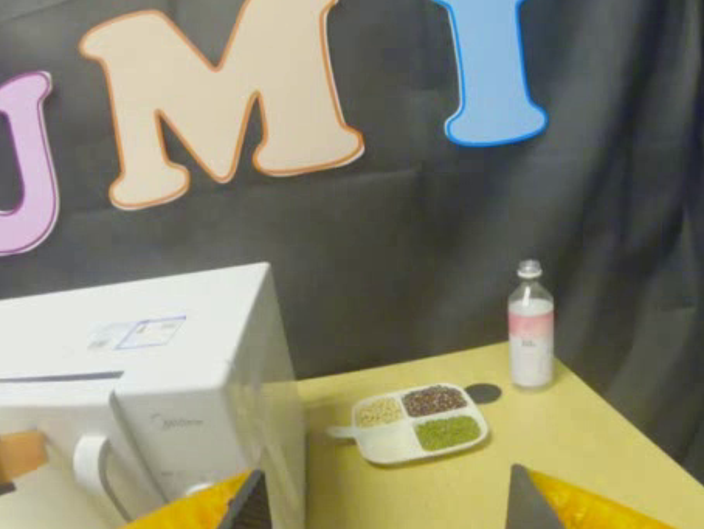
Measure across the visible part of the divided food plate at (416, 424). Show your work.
True span ≈ 16.9 cm
Edge pixels: (344, 437), (480, 411)
Apparent span = √((480 - 344)² + (437 - 411)²) = 138 px
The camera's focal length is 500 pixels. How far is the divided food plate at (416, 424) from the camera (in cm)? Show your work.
Distance from the camera = focal length × true span / apparent span = 500 × 16.9 / 138 = 61.2 cm
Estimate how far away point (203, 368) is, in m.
0.298
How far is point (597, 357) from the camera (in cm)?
82.6
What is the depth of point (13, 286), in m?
0.630
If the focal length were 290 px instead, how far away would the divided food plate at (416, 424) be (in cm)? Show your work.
Distance from the camera = focal length × true span / apparent span = 290 × 16.9 / 138 = 35.5 cm
